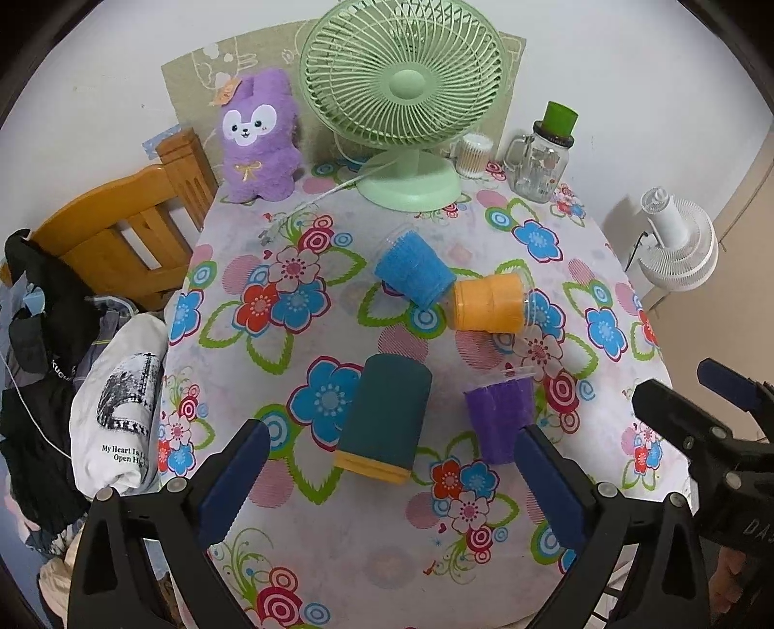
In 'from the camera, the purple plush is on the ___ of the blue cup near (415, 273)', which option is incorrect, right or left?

Right.

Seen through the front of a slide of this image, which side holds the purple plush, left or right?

Left.

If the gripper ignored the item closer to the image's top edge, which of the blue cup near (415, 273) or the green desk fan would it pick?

The blue cup.

